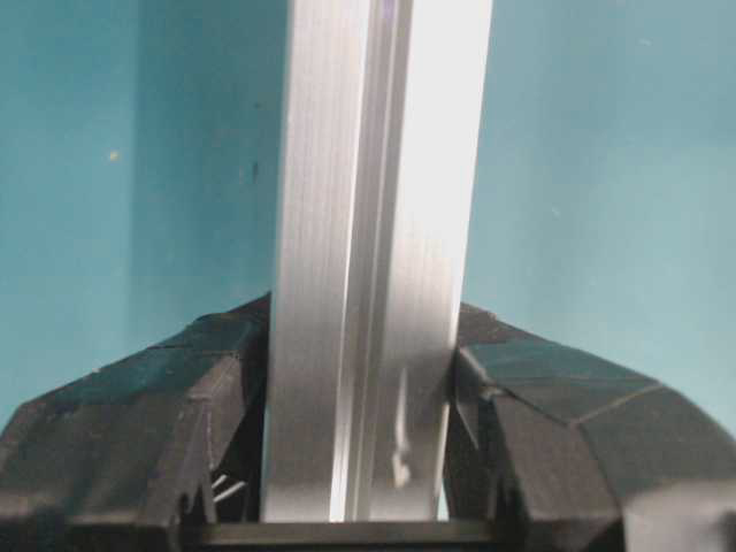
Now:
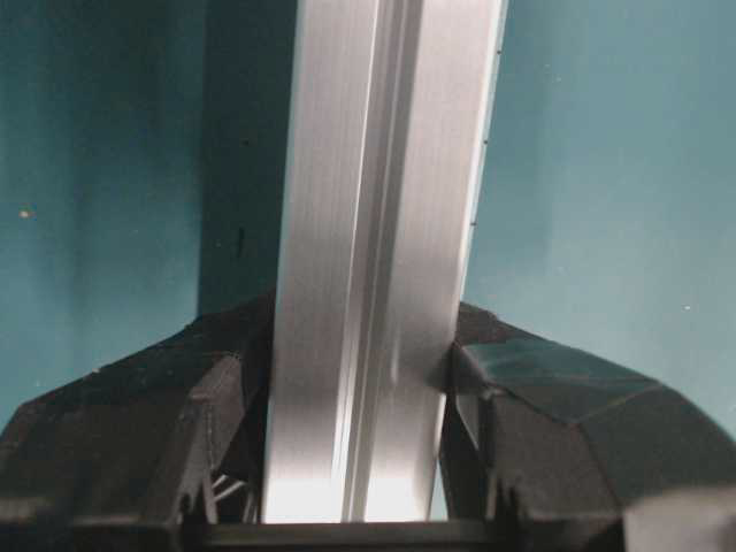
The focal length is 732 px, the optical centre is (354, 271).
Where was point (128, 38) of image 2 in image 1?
[194, 41]
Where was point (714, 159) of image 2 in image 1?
[563, 109]
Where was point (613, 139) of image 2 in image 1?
[498, 98]
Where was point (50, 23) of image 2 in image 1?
[146, 33]
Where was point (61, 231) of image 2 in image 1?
[149, 164]
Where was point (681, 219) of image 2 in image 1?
[546, 148]
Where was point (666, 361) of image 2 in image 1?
[545, 245]
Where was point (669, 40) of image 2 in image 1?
[528, 35]
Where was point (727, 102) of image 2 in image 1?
[568, 73]
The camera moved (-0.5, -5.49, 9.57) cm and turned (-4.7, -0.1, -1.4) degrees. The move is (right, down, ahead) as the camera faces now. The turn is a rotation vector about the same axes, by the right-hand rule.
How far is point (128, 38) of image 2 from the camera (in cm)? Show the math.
Same point in image 1: (194, 41)
Lens distortion: small
With the camera's turn undone = (194, 41) rotated by (4.7, 0.1, 1.4) degrees = (197, -31)
Parallax in x = 197 - 128 = 69 px
Pixels from centre = 197 - 354 = -157 px
Depth = (focal length × move right - pixels from centre × move ahead) / parallax = (732 × (-0.5) - (-157) × 9.57) / 69 = (-366 - (-1502.49)) / 69 = 1136.49 / 69 = 16.5 cm
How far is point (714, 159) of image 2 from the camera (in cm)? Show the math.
Same point in image 1: (563, 109)
Lens distortion: small
With the camera's turn undone = (563, 109) rotated by (4.7, 0.1, 1.4) degrees = (574, 50)
Parallax in x = 574 - 714 = -140 px
Pixels from centre = 574 - 354 = 220 px
Depth = (focal length × move right - pixels from centre × move ahead) / parallax = (732 × (-0.5) - 220 × 9.57) / (-140) = (-366 - 2105.4) / (-140) = -2471.4 / (-140) = 17.7 cm
